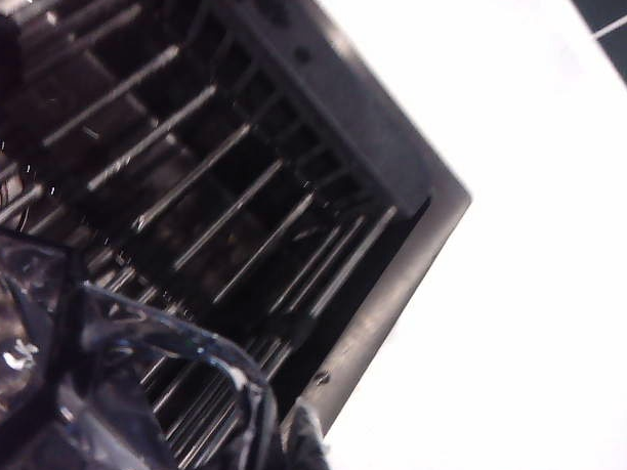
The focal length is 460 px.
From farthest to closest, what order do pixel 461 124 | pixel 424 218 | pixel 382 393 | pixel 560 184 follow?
pixel 560 184, pixel 461 124, pixel 424 218, pixel 382 393

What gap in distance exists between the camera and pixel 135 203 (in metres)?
0.28

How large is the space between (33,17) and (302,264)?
196mm

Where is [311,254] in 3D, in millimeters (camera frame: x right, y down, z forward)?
(-1, 13, 321)

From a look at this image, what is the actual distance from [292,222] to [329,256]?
0.140 ft

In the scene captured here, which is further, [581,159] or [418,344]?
[581,159]

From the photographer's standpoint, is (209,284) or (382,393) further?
(209,284)

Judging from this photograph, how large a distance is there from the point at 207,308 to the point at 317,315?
75mm

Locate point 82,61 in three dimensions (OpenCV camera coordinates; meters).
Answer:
(-0.134, -0.100, 0.274)

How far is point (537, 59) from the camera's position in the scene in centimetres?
33.2

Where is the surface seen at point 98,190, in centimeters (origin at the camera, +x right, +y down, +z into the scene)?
(-12.1, -2.5, 26.6)

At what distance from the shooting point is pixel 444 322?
0.28 m

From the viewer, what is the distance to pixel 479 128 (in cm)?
32.8

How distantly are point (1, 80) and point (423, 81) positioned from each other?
0.24 m

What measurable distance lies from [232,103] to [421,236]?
149 mm

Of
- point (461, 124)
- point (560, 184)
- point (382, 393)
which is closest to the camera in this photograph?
point (382, 393)

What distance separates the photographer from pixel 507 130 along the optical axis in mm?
341

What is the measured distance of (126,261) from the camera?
0.27 m

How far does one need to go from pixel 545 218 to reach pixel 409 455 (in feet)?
0.66

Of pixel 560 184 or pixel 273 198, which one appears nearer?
pixel 273 198

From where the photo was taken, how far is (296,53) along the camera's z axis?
25.5cm

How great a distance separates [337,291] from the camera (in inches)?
10.05

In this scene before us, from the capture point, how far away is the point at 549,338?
0.33 meters
